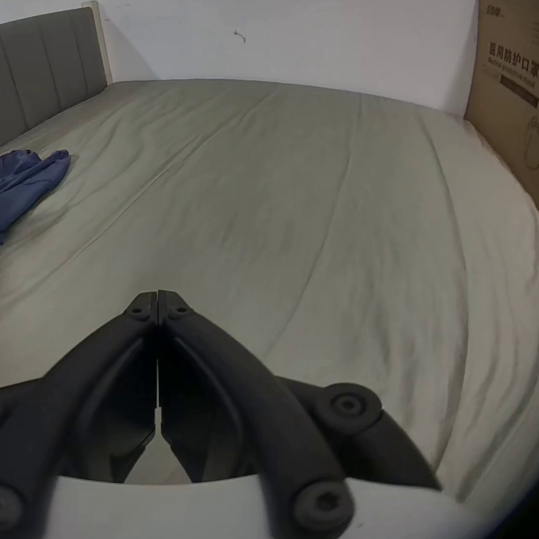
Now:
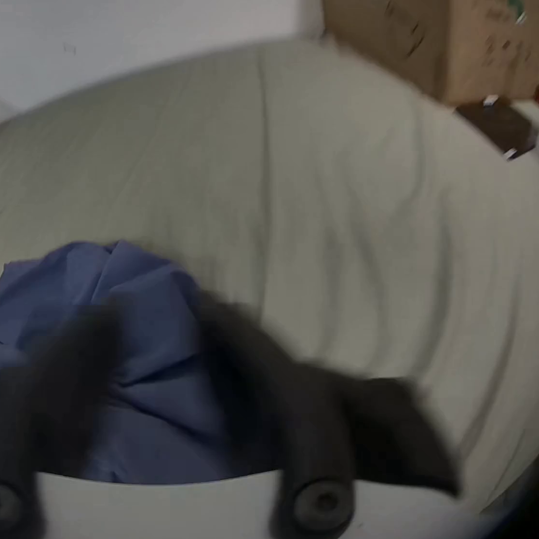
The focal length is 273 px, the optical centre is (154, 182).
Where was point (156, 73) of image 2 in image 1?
[323, 95]
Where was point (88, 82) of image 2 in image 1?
[244, 76]
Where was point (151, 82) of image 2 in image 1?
[322, 102]
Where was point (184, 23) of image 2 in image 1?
[356, 59]
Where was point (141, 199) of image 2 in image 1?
[361, 215]
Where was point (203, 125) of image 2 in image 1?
[395, 165]
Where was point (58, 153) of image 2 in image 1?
[237, 133]
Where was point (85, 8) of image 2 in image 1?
[271, 4]
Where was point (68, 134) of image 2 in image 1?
[243, 118]
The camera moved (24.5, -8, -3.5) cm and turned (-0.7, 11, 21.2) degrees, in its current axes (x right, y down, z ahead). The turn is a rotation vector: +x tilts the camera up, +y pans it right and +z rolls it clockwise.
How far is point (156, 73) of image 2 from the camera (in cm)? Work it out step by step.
In image 1: (323, 95)
Lens distortion: too large to triangulate
Estimated depth ≈ 83.8 cm
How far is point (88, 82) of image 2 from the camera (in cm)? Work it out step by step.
In image 1: (244, 76)
Lens distortion: too large to triangulate
Estimated depth ≈ 100.8 cm
